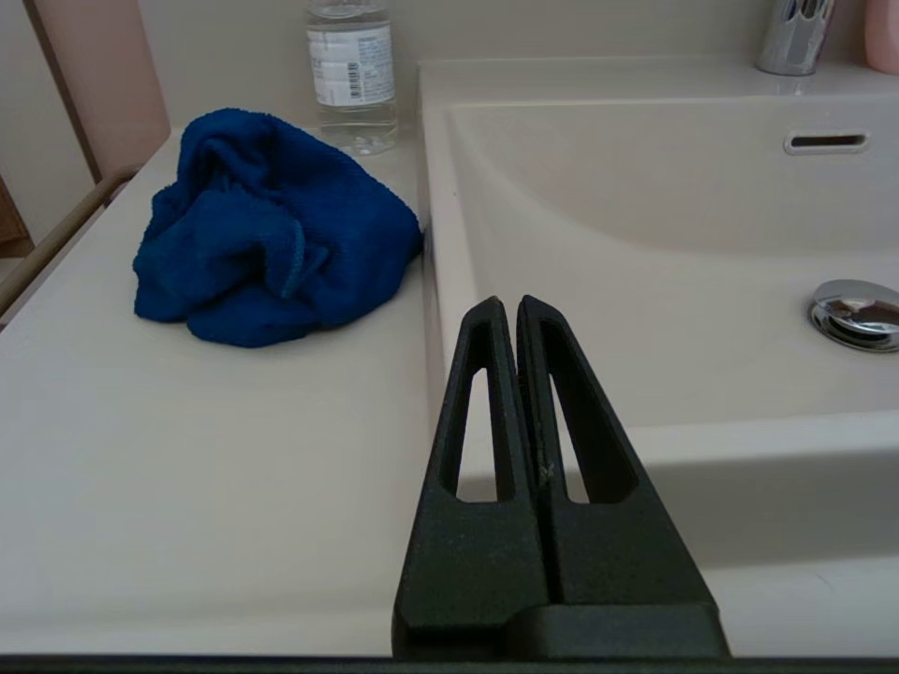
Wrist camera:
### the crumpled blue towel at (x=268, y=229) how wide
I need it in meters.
0.139 meters

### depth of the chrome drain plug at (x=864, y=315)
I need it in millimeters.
422 millimeters

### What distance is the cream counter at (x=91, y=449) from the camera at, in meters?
0.255 meters

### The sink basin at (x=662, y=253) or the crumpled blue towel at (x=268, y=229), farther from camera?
the sink basin

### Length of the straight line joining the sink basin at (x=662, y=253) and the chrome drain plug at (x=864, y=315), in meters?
0.148 meters

